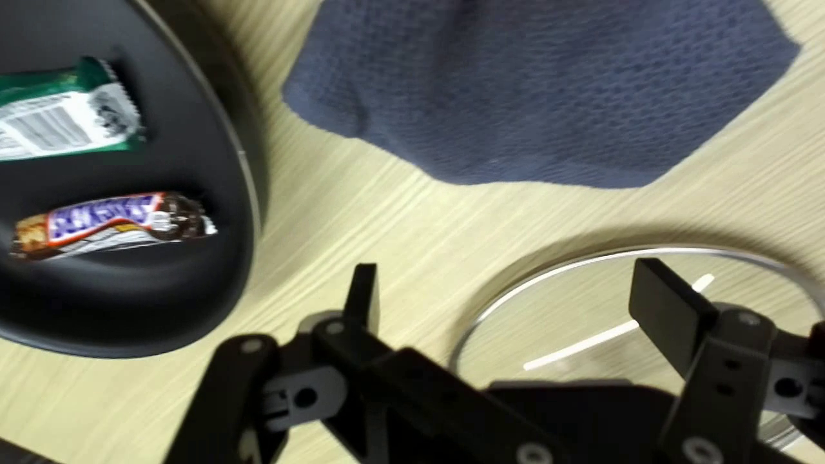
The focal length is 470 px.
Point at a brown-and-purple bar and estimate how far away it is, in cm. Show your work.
Location: (107, 223)
Edges: (13, 237), (205, 212)
Span in pixels = sqrt((205 - 13)**2 + (237 - 212)**2) = 194 px
Actual span ~ 12.9 cm
Distance from the camera = focal length * actual span / span in pixels = 470 * 12.9 / 194 = 31.3 cm
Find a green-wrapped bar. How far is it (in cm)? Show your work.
Location: (71, 122)
Edges: (64, 70), (72, 154)
Span in pixels = sqrt((72 - 64)**2 + (154 - 70)**2) = 84 px
Actual span ~ 4.6 cm
Distance from the camera = focal length * actual span / span in pixels = 470 * 4.6 / 84 = 25.7 cm
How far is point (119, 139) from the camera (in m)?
0.26
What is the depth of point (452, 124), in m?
0.22
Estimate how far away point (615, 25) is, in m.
0.19
